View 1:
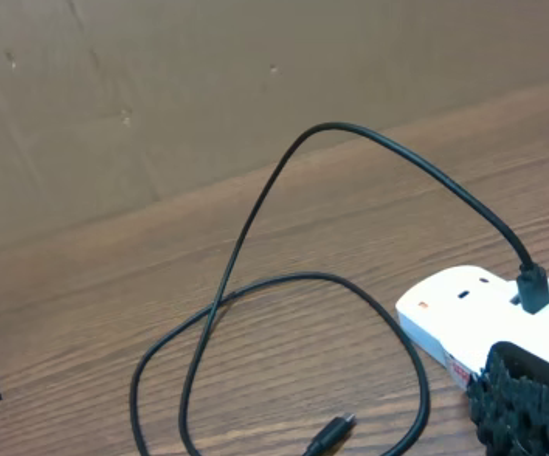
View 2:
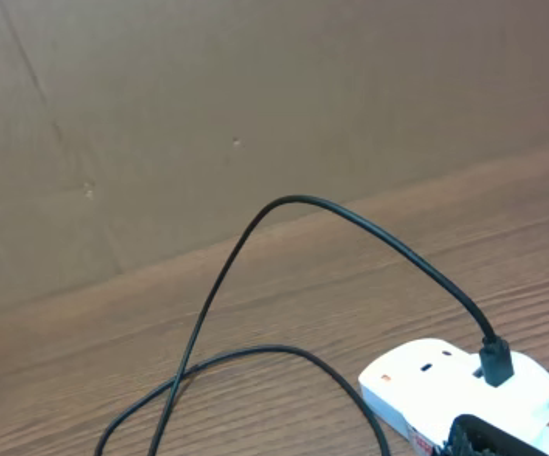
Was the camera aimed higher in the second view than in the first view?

yes

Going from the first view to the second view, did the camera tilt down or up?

up

